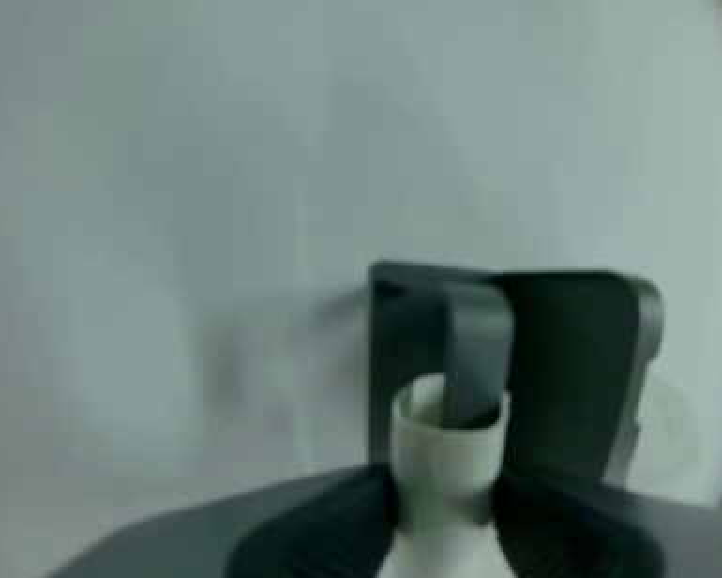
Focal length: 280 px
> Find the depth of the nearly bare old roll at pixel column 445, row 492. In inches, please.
around 2.7 inches
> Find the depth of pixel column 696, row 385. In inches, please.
around 8.0 inches
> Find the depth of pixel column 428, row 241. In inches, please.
around 6.1 inches
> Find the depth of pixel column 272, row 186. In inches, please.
around 5.7 inches
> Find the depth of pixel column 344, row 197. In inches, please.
around 5.9 inches
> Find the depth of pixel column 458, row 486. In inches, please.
around 2.6 inches
